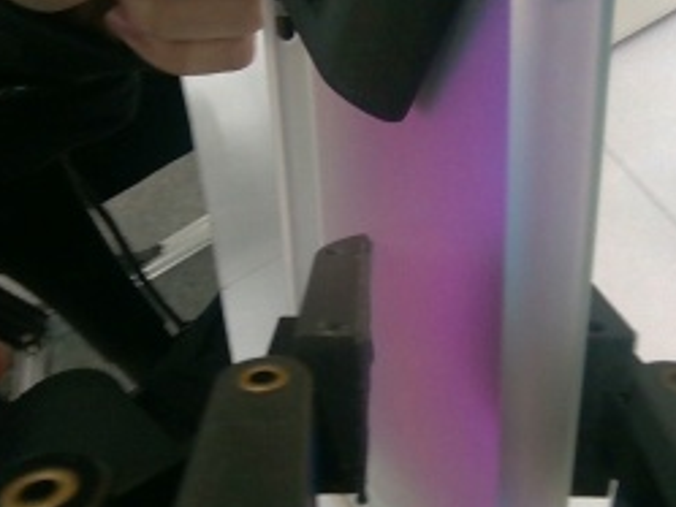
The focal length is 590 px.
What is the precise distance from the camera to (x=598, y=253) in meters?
0.232

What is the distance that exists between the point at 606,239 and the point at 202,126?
0.935 feet

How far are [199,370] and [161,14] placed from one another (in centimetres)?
27.6

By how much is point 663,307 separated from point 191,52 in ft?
0.603

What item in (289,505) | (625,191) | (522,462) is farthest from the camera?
(625,191)

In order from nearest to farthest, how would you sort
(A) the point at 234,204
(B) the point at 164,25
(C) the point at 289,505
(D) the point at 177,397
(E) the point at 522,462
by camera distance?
(C) the point at 289,505, (E) the point at 522,462, (B) the point at 164,25, (A) the point at 234,204, (D) the point at 177,397

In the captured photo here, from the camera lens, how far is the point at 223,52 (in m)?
0.178

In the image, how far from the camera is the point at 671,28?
278 mm

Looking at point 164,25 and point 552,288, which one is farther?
point 164,25

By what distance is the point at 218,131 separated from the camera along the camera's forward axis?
40.4 centimetres

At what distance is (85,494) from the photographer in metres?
0.059

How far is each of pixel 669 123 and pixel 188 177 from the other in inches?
52.35

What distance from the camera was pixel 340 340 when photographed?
0.251 feet

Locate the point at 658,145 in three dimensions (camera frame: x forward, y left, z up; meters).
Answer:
(0.247, -0.140, 0.047)

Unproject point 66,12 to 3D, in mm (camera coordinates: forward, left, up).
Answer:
(183, 81, 73)

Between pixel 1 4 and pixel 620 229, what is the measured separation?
0.752 feet

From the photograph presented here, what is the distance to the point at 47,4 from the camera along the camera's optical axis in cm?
17.6

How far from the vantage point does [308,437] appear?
6.2cm

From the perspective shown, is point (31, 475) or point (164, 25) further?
point (164, 25)

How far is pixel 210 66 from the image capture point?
180mm

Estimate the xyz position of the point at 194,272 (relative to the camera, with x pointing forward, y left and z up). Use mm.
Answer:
(1288, 304, -41)

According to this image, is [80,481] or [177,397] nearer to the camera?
[80,481]

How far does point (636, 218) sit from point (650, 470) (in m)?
0.196
